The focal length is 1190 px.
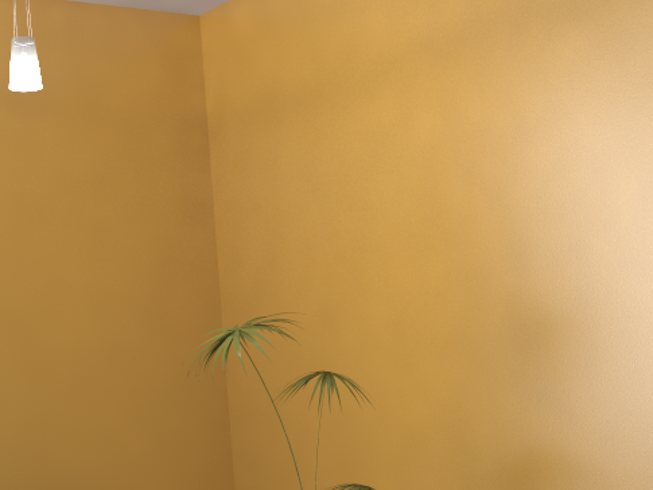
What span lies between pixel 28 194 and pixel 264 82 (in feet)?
6.31

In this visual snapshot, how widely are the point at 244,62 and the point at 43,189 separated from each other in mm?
1812

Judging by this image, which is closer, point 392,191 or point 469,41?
point 469,41

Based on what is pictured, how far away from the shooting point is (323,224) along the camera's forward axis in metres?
8.44

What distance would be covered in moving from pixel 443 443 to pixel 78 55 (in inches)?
158

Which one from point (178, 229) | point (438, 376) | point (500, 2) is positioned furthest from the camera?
point (178, 229)

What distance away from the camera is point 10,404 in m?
8.36

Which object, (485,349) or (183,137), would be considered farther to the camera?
(183,137)

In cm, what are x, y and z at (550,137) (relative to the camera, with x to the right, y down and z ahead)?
(127, -61, 676)

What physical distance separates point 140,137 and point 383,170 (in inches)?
89.1

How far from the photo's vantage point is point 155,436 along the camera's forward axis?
902 cm

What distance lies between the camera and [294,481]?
877 centimetres

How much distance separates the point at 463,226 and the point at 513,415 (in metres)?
1.17

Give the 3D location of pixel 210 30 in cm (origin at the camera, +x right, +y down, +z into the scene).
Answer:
(-93, -173, 957)

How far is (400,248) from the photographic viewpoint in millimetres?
7794

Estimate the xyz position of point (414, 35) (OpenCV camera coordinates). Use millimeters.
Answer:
(565, -1351, 7646)

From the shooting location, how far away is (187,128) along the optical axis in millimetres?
9500

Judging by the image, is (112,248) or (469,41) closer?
(469,41)

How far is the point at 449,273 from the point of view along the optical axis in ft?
24.4

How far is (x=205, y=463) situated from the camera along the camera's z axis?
364 inches

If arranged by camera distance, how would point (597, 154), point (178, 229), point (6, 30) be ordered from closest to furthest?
point (597, 154) → point (6, 30) → point (178, 229)

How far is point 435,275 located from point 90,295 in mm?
2748

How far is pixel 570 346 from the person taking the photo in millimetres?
6684
